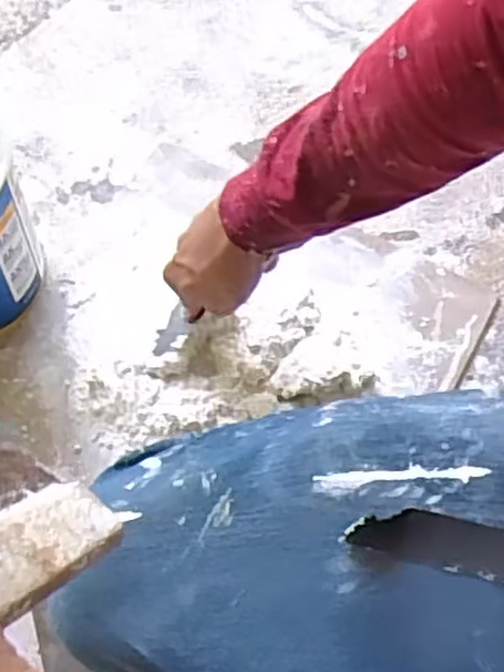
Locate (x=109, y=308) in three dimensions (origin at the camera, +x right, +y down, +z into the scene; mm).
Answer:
(-145, -27, 744)

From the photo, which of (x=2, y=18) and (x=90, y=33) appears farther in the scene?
(x=2, y=18)

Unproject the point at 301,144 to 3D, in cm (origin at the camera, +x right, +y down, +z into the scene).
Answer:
(2.9, -11.5, 46.4)

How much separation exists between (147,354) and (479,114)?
0.385 meters

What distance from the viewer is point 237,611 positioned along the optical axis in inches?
14.51

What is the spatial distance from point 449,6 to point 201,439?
0.888 feet

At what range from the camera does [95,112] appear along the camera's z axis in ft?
2.897

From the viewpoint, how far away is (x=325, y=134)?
17.88 inches

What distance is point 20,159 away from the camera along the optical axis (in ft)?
2.749

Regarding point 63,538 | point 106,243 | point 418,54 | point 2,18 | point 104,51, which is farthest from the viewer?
point 2,18

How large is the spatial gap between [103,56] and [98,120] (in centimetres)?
10.8

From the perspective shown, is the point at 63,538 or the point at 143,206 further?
the point at 143,206

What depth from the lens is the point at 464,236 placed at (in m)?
0.833

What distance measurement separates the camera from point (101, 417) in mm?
686

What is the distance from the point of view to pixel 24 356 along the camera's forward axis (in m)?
0.716

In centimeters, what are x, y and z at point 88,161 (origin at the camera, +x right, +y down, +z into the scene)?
(-18.6, -19.6, 84.5)

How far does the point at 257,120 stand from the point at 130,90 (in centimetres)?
15.7

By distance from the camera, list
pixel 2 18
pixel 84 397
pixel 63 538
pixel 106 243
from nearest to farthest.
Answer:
pixel 63 538 → pixel 84 397 → pixel 106 243 → pixel 2 18

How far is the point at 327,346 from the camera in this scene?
2.347 feet

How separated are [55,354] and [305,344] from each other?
243 millimetres

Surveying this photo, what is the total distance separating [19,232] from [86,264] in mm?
114

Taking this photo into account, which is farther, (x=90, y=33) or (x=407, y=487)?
(x=90, y=33)

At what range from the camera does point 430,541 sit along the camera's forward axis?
349 mm
